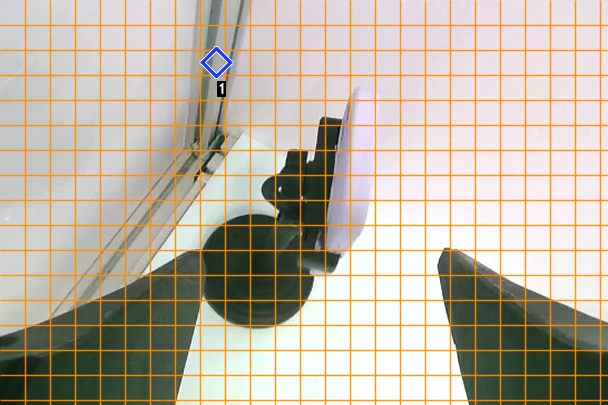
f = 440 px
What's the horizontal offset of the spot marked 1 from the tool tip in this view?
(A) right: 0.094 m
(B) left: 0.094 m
(B)

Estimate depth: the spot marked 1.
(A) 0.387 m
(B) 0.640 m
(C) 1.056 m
(A)

